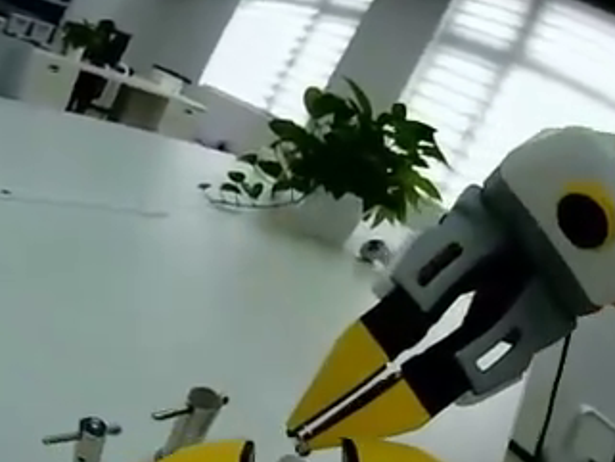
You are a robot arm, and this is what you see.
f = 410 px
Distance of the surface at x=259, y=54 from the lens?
Roughly 144.4 inches.
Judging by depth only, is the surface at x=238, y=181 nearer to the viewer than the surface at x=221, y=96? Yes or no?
Yes.
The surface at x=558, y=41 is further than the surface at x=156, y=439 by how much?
Roughly 72.3 inches.
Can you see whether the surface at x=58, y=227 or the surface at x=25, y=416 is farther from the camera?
The surface at x=58, y=227.
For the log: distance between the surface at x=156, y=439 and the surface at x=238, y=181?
Roughly 24.2 inches.
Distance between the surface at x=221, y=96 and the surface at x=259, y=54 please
Roughly 22.3 inches.
